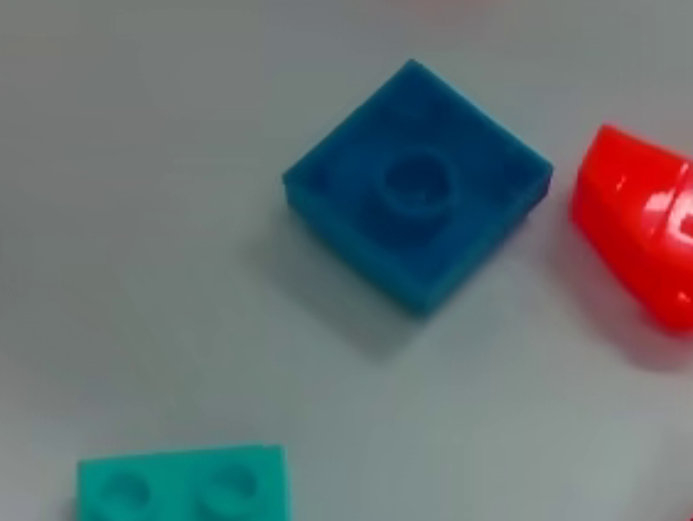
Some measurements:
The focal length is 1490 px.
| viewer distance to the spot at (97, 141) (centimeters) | 26.1 |
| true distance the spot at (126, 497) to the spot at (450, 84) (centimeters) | 9.4 |
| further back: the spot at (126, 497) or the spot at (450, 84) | spot at (450, 84) |
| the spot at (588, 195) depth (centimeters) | 24.3 |
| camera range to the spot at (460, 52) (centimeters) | 26.9 |
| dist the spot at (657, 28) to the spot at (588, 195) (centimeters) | 4.4 |
